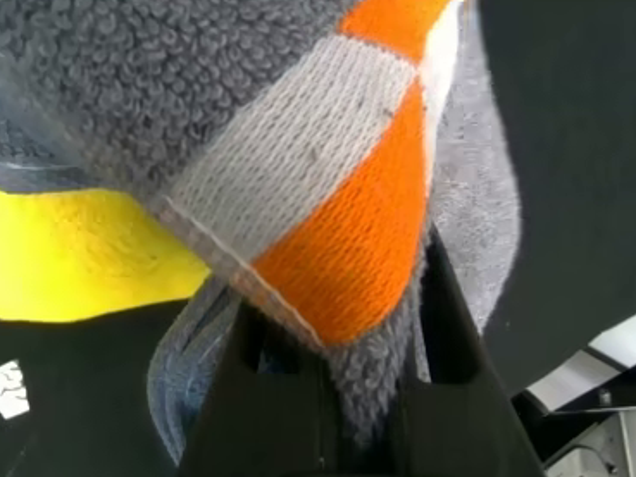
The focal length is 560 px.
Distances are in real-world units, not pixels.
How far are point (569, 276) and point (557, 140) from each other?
0.11 meters

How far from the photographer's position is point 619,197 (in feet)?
1.39

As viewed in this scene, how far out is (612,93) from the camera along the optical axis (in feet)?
1.25

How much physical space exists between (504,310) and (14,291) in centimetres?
31.1

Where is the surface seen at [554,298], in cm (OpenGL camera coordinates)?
(17.4, -4.5, -42.0)

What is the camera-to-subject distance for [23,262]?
7.12 inches

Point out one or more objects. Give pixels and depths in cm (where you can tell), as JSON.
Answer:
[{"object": "cloth", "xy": [262, 136]}, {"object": "yellow towel", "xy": [6, 221], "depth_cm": 17.3}, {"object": "orange band", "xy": [349, 221]}]

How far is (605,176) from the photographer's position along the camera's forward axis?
0.41m

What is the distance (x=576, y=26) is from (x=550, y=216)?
0.12 meters

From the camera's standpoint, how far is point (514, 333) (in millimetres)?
406

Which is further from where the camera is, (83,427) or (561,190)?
(561,190)

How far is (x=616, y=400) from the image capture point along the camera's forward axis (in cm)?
50.0

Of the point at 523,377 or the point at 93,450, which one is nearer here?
the point at 93,450

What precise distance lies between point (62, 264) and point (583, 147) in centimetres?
33.4

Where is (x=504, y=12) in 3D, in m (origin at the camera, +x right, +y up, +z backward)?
(0.098, 0.119, -0.302)

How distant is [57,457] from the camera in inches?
9.49

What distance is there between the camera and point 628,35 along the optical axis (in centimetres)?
37.0

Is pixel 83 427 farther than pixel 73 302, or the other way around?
pixel 83 427
